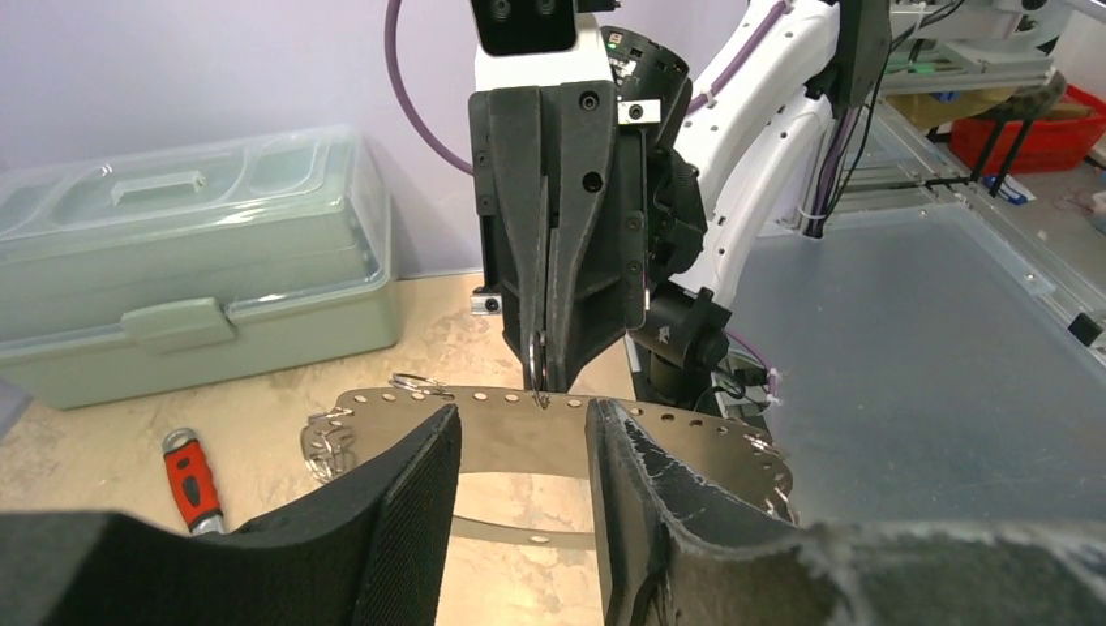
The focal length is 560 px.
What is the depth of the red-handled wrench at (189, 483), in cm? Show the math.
True size: about 4.0 cm
Edge pixels: (171, 489), (212, 477)
Size in the image = sqrt((212 - 171)^2 + (489 - 477)^2) = 43 px
Depth = focal length * true size / size in the image = 560 * 4.0 / 43 = 52.1 cm
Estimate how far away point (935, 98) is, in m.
1.200
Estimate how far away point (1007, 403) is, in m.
0.575
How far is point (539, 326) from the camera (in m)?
0.176
